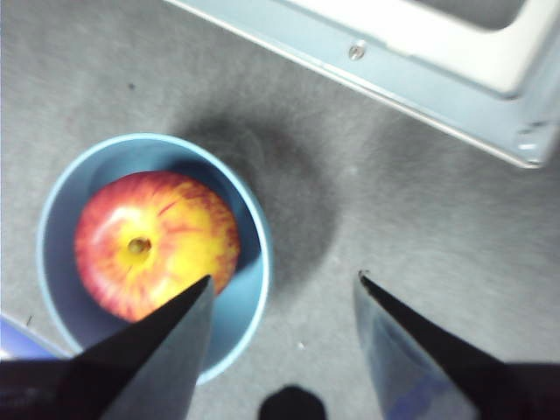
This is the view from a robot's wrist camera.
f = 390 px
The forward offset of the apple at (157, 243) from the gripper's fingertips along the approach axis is 4.3 centimeters.
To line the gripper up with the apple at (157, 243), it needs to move 5.8 centimeters to the left.
